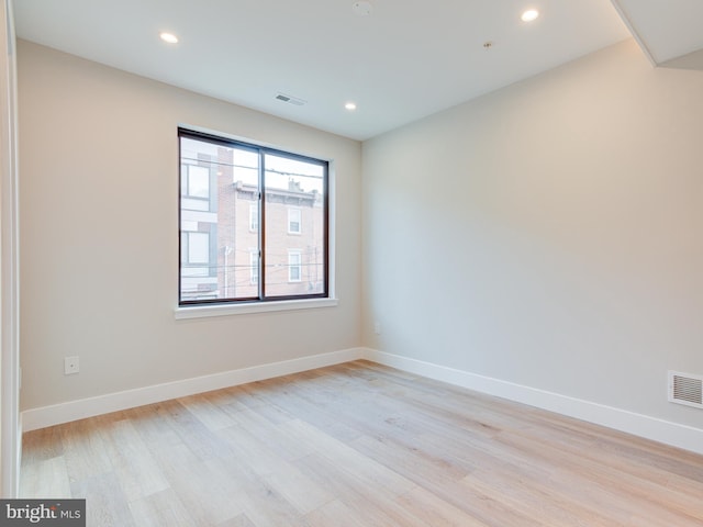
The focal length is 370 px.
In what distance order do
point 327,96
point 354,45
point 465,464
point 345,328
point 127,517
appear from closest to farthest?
point 127,517 → point 465,464 → point 354,45 → point 327,96 → point 345,328

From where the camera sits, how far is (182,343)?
316cm

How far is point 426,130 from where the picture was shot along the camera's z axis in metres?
3.74

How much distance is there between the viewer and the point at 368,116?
373 centimetres

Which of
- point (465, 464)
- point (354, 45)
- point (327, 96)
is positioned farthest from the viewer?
point (327, 96)

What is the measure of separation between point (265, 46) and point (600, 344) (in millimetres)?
3158

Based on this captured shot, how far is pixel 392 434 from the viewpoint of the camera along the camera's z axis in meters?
2.47

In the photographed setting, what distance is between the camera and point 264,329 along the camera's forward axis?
12.1 ft

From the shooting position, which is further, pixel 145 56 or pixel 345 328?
pixel 345 328

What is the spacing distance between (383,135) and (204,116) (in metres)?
1.93

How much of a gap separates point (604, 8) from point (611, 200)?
118 cm

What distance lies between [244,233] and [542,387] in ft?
9.79

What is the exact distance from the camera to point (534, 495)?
1812 millimetres

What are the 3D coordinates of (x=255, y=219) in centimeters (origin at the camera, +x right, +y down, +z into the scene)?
(-98, -45, 373)

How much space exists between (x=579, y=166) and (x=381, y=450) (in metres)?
2.43

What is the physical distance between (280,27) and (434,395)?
9.97 feet

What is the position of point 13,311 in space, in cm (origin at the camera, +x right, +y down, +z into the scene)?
(-153, 22, 165)

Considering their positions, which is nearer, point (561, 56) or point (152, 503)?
point (152, 503)

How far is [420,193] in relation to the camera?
12.5 feet

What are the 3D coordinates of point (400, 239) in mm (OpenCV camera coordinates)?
(538, -260, 4023)

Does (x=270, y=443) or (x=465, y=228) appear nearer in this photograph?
(x=270, y=443)

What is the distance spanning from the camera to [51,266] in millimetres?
2559

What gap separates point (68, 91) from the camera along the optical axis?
2.64m
